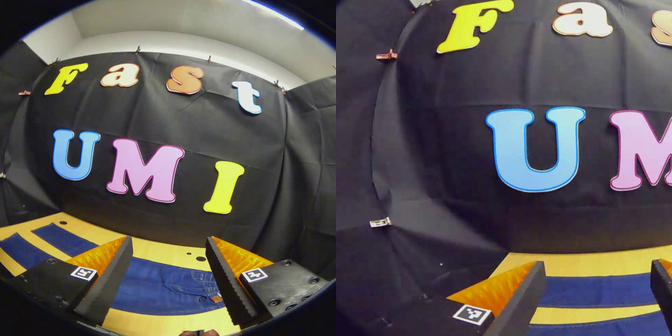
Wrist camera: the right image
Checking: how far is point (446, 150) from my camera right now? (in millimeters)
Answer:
819 mm
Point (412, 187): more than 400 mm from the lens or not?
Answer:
Yes
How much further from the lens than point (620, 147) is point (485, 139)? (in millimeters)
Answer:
126 mm
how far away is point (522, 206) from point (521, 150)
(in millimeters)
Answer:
226 mm
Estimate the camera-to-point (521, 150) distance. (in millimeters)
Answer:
732 mm
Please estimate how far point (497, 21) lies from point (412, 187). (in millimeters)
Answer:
819 mm
